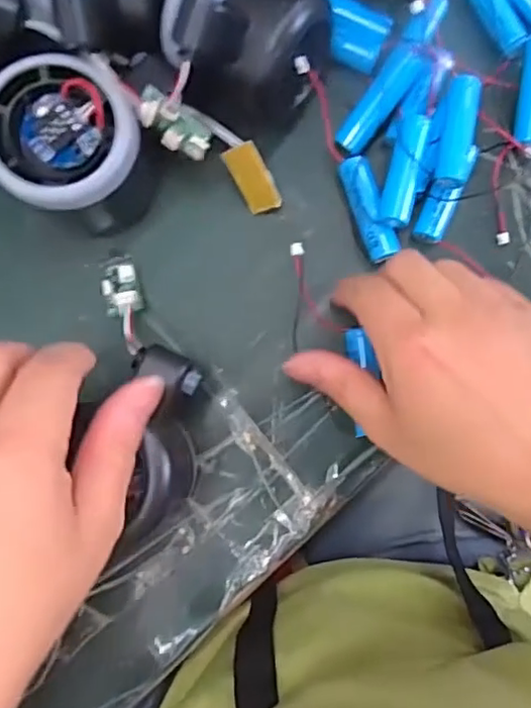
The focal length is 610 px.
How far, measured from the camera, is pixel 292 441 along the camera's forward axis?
28.6 centimetres

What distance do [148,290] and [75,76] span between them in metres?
0.092

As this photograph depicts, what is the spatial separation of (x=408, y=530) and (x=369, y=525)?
0.102ft

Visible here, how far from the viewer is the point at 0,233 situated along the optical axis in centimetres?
30.3

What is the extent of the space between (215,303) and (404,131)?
4.61 inches

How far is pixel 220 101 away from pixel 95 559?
0.195 meters

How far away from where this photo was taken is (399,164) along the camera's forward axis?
10.77 inches

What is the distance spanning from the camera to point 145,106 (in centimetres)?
26.1

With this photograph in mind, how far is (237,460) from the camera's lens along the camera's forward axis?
11.41 inches

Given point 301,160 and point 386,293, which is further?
point 301,160

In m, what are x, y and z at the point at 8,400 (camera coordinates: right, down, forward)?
(-0.076, 0.015, 0.197)

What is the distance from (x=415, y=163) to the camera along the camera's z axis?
27.2cm

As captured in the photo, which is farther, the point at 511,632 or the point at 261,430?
the point at 511,632

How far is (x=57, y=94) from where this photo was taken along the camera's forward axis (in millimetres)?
258

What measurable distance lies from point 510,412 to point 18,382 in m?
0.171

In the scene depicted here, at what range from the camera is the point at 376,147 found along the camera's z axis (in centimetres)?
29.9

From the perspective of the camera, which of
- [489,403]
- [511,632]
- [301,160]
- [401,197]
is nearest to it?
[489,403]

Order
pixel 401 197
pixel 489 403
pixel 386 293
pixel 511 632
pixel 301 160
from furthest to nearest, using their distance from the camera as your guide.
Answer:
pixel 511 632, pixel 301 160, pixel 401 197, pixel 386 293, pixel 489 403

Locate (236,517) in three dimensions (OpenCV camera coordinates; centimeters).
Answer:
(-1.2, 7.7, 28.8)

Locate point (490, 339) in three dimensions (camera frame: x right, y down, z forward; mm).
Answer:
(88, -5, 229)

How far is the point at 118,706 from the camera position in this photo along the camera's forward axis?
284 millimetres

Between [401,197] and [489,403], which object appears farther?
[401,197]

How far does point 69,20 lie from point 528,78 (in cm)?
20.1
